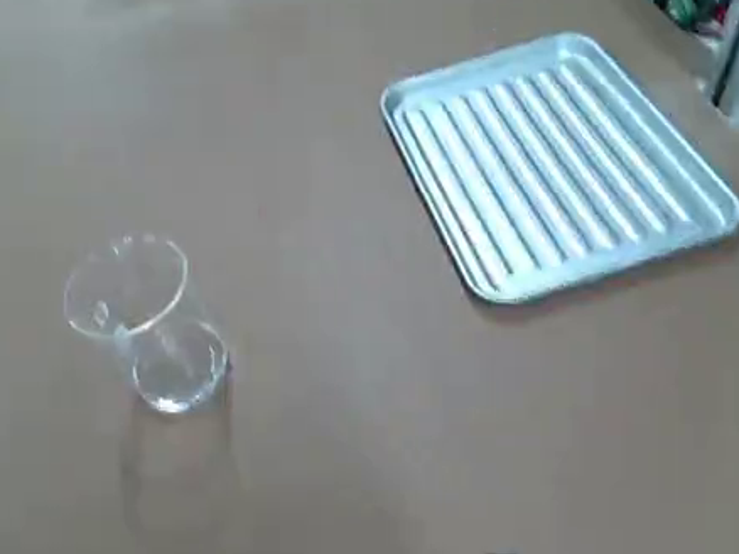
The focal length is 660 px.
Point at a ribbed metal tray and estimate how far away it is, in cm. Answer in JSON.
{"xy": [557, 183], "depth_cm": 50.2}
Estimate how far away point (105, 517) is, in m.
0.41
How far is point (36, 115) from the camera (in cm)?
69.0
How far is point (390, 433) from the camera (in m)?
0.41
